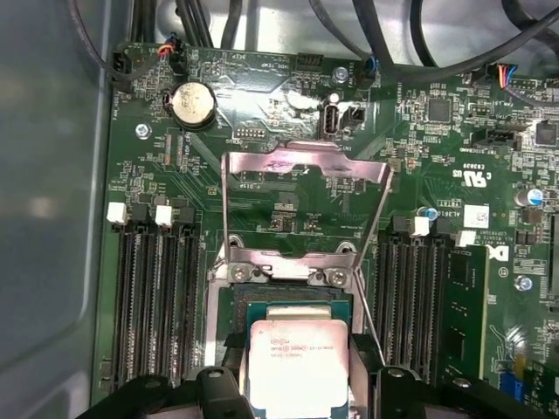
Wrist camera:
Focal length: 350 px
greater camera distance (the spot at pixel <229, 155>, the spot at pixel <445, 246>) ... spot at pixel <445, 246>
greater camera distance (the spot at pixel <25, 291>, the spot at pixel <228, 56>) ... spot at pixel <228, 56>
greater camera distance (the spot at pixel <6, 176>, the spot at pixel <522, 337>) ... spot at pixel <522, 337>
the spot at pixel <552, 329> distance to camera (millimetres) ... 177
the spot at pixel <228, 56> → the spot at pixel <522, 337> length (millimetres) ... 207
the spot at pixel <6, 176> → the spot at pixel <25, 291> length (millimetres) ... 40
